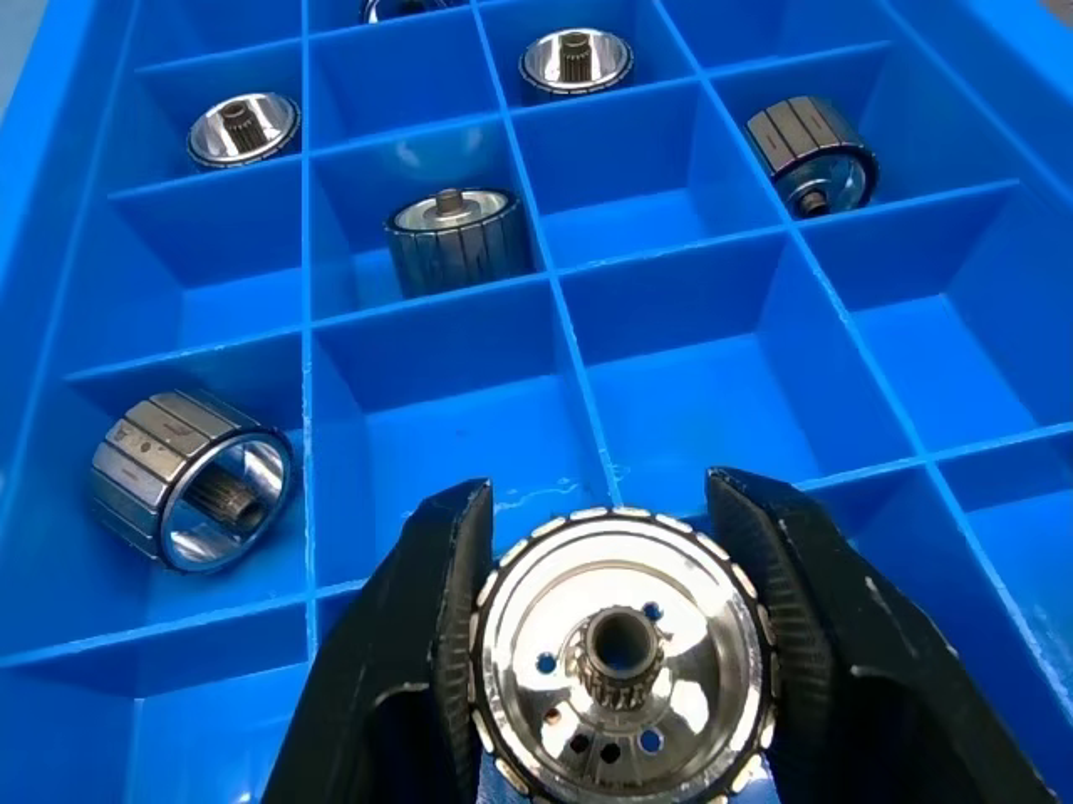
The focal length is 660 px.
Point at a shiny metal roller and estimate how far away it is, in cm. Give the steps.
Pixel: (191, 476)
Edge pixels: (105, 437), (271, 525)
Span in the image = sqrt((271 - 105)**2 + (525 - 437)**2) = 188 px
True span ~ 3.6 cm
Depth = focal length * true span / span in the image = 660 * 3.6 / 188 = 12.6 cm
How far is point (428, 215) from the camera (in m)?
0.162
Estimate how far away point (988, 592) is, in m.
0.094
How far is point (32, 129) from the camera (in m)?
0.149
